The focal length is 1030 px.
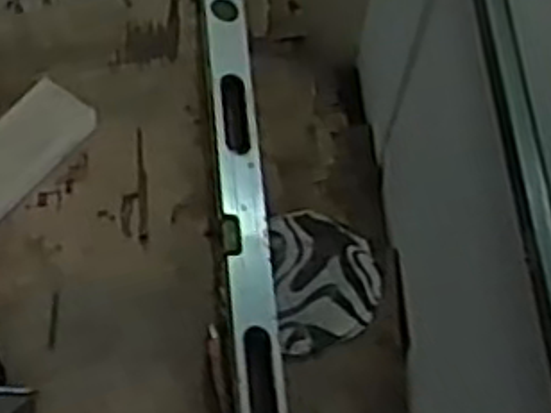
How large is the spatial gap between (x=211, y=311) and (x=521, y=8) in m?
0.56

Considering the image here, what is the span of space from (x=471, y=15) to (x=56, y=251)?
72.0 centimetres

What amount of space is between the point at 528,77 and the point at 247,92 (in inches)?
13.57

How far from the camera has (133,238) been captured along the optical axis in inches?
46.39

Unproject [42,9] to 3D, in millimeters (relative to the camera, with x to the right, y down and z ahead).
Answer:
(-300, -253, 1324)

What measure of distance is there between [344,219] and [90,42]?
1.278 feet

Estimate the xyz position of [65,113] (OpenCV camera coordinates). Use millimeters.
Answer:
(-245, -108, 1195)

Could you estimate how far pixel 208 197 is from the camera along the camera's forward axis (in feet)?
3.88

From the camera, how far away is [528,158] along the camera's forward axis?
1300mm

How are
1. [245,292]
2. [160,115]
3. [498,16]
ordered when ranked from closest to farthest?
[245,292] → [160,115] → [498,16]

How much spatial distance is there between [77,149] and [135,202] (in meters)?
0.10

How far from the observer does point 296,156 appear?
1.22 metres

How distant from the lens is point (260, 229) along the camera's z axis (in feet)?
3.79

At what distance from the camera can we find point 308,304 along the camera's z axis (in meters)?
1.15

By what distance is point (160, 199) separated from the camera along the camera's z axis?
1201mm

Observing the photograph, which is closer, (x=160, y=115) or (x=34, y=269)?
(x=34, y=269)

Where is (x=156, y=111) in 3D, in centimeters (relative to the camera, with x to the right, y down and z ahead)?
(-14.6, -11.6, 127.0)

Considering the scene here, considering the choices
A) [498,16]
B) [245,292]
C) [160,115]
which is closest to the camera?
[245,292]

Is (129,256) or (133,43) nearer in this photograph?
(129,256)

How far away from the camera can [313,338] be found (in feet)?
3.73

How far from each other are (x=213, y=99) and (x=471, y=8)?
47.7 cm

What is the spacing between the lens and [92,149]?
122.2 centimetres
